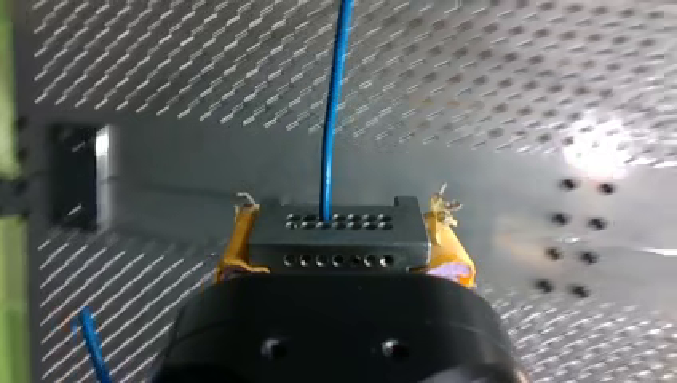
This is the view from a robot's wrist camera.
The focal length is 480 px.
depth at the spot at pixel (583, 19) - 36.8 cm
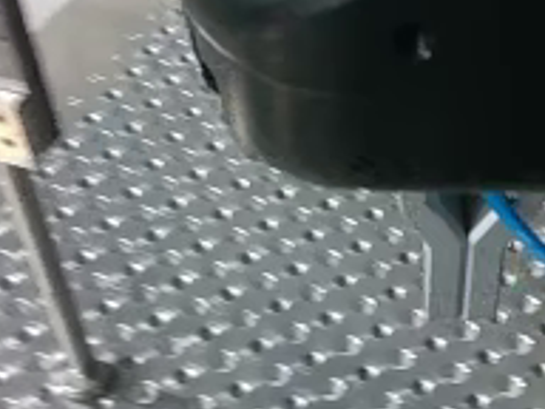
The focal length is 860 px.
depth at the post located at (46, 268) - 26.6 cm
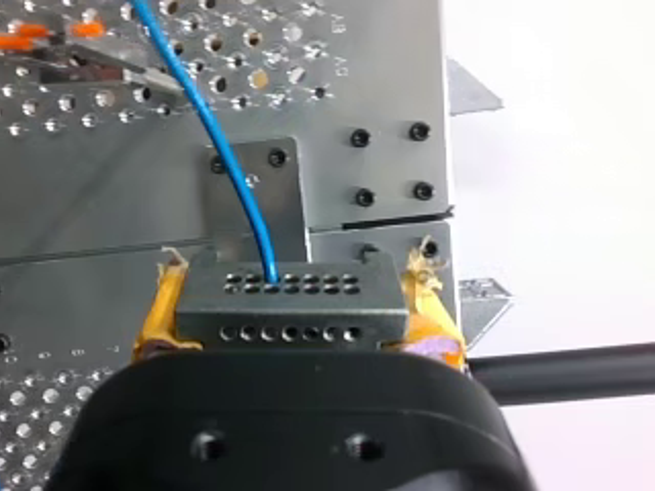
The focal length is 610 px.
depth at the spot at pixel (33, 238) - 33.2 cm
